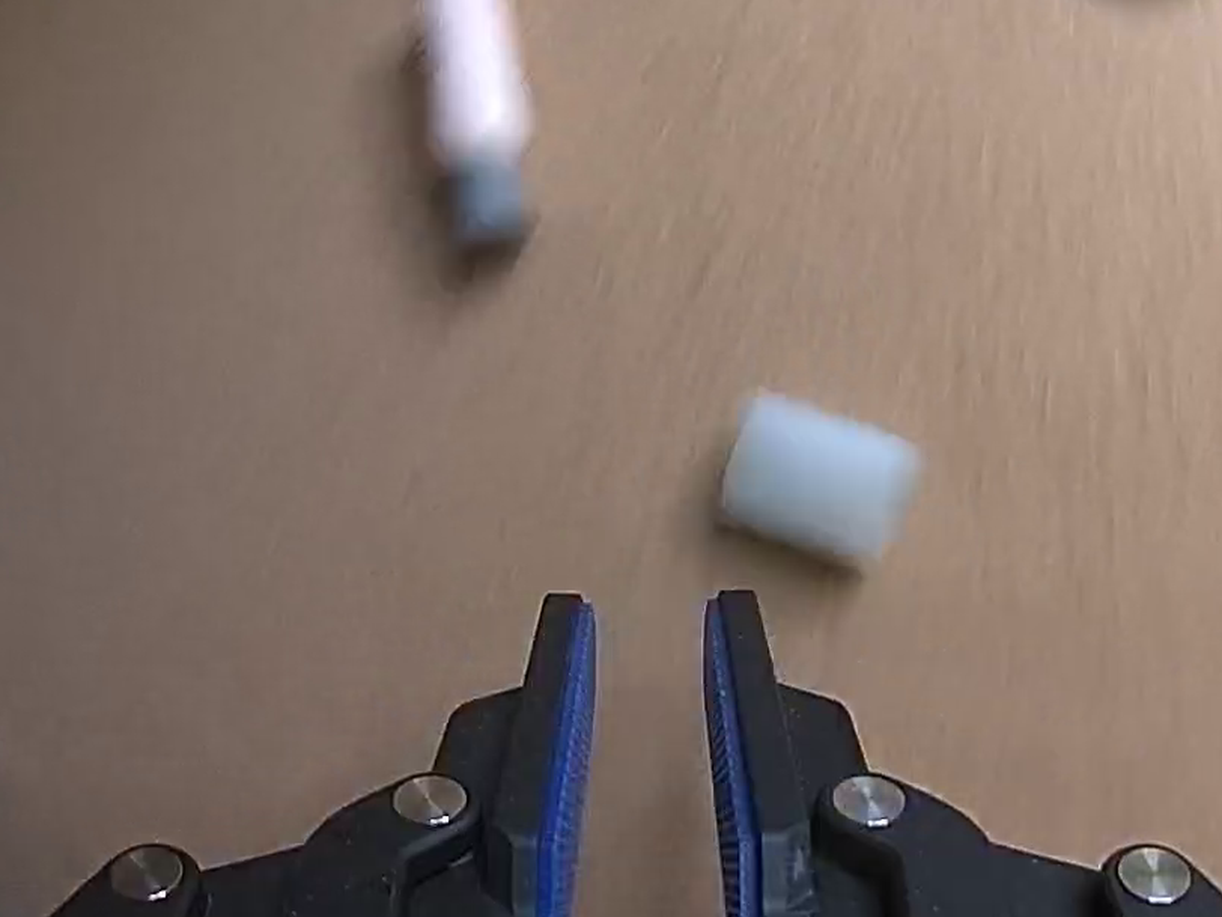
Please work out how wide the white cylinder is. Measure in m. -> roughly 0.031 meters
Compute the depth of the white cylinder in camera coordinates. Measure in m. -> roughly 0.149 meters
